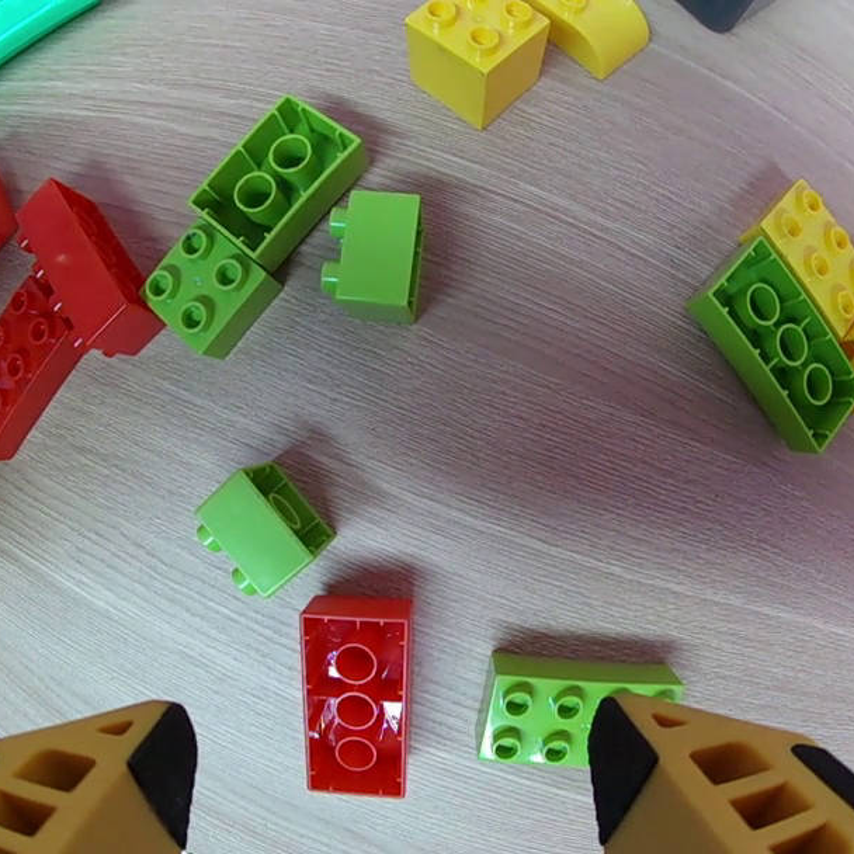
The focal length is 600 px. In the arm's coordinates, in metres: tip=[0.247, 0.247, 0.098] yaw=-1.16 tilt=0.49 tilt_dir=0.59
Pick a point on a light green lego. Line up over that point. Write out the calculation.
Light green lego: pixel (542, 701)
Where the gripper would land: (417, 612)
Error right in the image ≈ 0.038 m
Error up in the image ≈ -0.028 m
Image right, in the arm's axes = (cos(yaw), sin(yaw)) = (cos(-1.16), sin(-1.16)) = (0.399, -0.917)
Image up, in the arm's axes = (-sin(yaw), cos(yaw)) = (0.917, 0.399)
Move = error right × image right + error up × image up = 0.038 × (0.399, -0.917) + (-0.028) × (0.917, 0.399) = (-0.011, -0.046) m
Goal = tip + move = (0.247, 0.247) + (-0.011, -0.046) = (0.236, 0.201) m
Distance to move = √((-0.011)² + (-0.046)²) = 0.047 m
Lined up before the move (within 0.02 m)? 0.047 ≥ 0.02, so no
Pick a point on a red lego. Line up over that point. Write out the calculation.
Red lego: pixel (356, 638)
Where the gripper would land: (417, 612)
Error right in the image ≈ -0.018 m
Error up in the image ≈ -0.008 m
Image right, in the arm's axes = (cos(yaw), sin(yaw)) = (cos(-1.16), sin(-1.16)) = (0.399, -0.917)
Image up, in the arm's axes = (-sin(yaw), cos(yaw)) = (0.917, 0.399)
Move = error right × image right + error up × image up = -0.018 × (0.399, -0.917) + (-0.008) × (0.917, 0.399) = (-0.015, 0.013) m
Goal = tip + move = (0.247, 0.247) + (-0.015, 0.013) = (0.232, 0.260) m
Distance to move = √((-0.015)² + 0.013²) = 0.01985 m
Lined up before the move (within 0.02 m)? 0.01985 < 0.02, so yes
